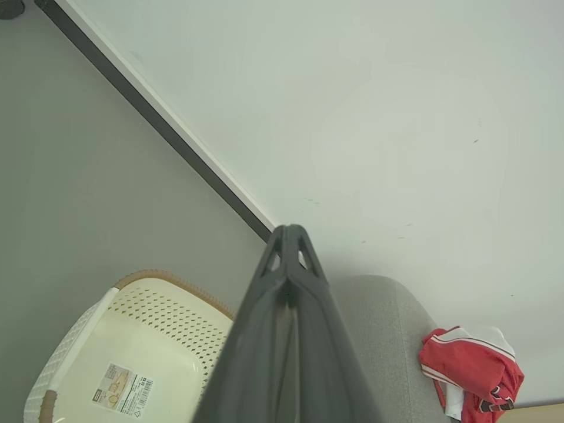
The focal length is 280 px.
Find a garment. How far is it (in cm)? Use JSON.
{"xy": [466, 356], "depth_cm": 50.5}
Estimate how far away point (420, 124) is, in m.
0.577
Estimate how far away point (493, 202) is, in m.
0.662
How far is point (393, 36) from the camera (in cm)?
49.2
